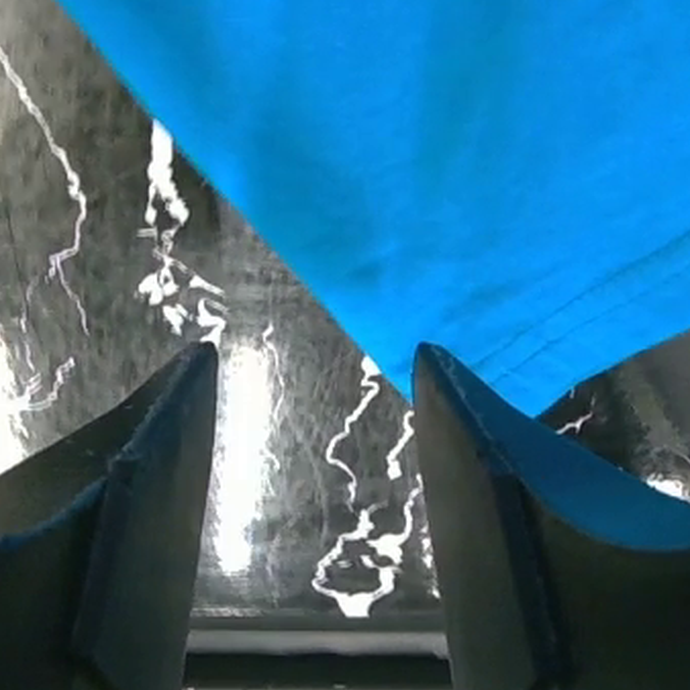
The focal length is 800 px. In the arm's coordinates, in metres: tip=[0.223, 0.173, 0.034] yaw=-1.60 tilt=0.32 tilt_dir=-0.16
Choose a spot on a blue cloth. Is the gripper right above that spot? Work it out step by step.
Blue cloth: pixel (554, 56)
Spot straight below the gripper: (306, 290)
Error right in the image ≈ 0.047 m
Error up in the image ≈ 0.049 m
Image right, in the arm's axes = (cos(yaw), sin(yaw)) = (cos(-1.60), sin(-1.60)) = (-0.029, -1.000)
Image up, in the arm's axes = (-sin(yaw), cos(yaw)) = (1.000, -0.029)
Move = error right × image right + error up × image up = 0.047 × (-0.029, -1.000) + 0.049 × (1.000, -0.029) = (0.048, -0.048) m
Goal = tip + move = (0.223, 0.173) + (0.048, -0.048) = (0.271, 0.125) m
Distance to move = √(0.048² + (-0.048)²) = 0.068 m
Lined up (within 0.02 m)? 0.068 ≥ 0.02, so no
